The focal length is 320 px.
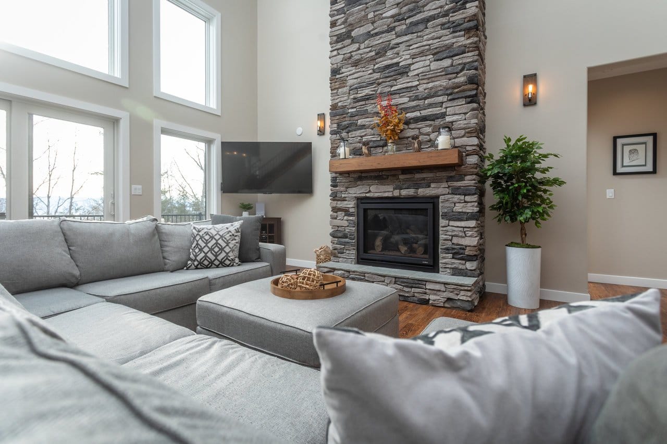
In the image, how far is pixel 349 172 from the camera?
3789 millimetres

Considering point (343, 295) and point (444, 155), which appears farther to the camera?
point (444, 155)

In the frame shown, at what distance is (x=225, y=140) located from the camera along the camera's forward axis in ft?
15.6

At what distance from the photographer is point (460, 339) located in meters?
0.42

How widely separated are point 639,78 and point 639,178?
44.2 inches

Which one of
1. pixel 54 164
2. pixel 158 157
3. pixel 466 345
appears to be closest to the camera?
pixel 466 345

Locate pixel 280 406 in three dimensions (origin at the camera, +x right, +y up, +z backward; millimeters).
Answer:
(-134, -463, -800)

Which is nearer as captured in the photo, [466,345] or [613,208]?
[466,345]

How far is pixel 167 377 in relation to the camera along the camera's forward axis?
3.04ft

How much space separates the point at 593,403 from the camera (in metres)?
0.35

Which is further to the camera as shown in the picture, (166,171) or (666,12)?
(166,171)

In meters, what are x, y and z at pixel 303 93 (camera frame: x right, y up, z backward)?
(-0.45, 1.91, -4.75)

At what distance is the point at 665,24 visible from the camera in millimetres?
2670

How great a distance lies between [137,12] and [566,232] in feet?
16.9

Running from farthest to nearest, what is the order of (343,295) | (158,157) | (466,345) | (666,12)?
(158,157), (666,12), (343,295), (466,345)

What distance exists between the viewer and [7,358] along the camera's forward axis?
289 mm

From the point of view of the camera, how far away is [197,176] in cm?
457

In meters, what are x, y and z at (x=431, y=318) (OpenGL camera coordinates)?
(0.82, -0.81, -2.65)

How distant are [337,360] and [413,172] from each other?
324 centimetres

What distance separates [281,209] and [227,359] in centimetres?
399

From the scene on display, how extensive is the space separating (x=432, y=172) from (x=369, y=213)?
0.87 m

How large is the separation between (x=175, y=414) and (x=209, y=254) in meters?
2.48

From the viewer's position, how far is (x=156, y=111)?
3.86m
